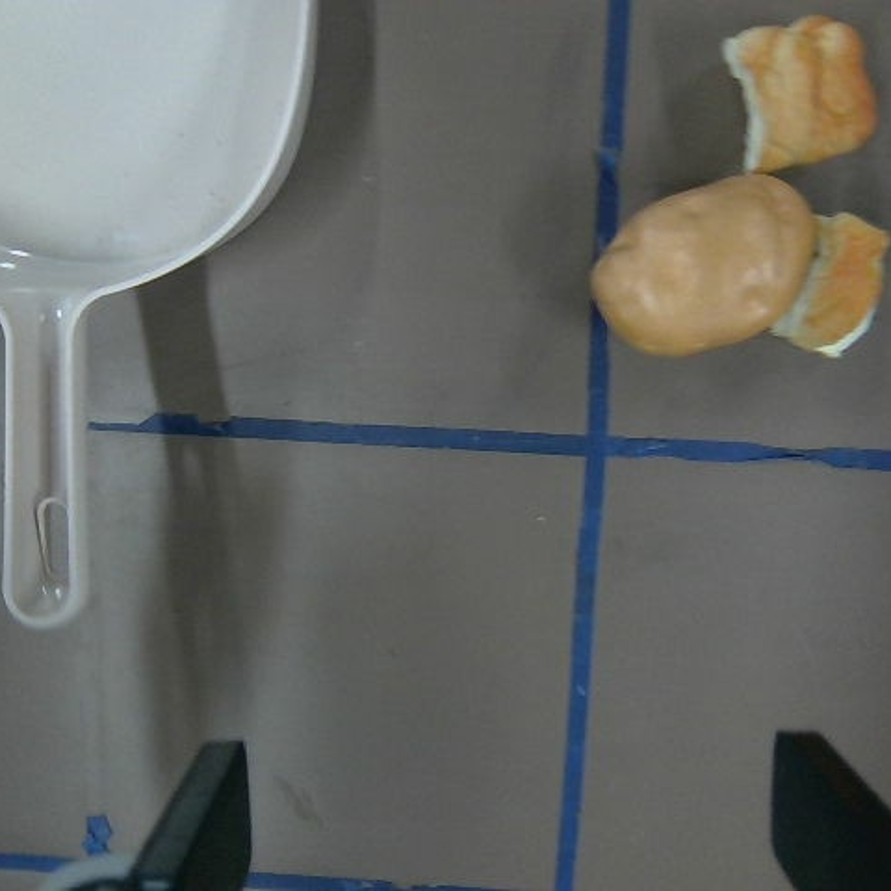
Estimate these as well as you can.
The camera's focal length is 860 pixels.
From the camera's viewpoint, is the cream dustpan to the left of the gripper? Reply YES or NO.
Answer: YES
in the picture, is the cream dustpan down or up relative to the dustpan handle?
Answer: up
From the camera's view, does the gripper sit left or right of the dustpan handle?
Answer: right
